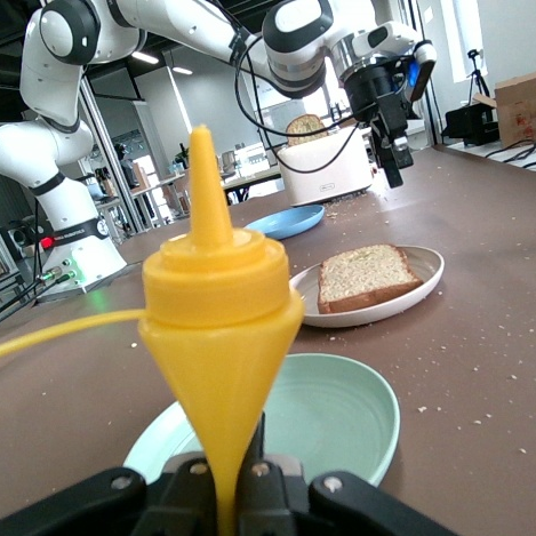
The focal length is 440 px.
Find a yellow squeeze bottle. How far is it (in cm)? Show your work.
Position in the image: (217, 330)
Opposite edges: (145, 317), (282, 358)
Size in the image = sqrt((282 - 145)**2 + (358 - 317)**2) = 143 px
Real size ~ 3.7 cm
Distance = focal length * real size / size in the image = 440 * 3.7 / 143 = 11.4 cm
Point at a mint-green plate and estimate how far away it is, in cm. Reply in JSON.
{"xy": [332, 410], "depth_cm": 33.6}
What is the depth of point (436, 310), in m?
0.450
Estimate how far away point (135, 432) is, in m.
0.404
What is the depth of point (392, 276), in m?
0.500
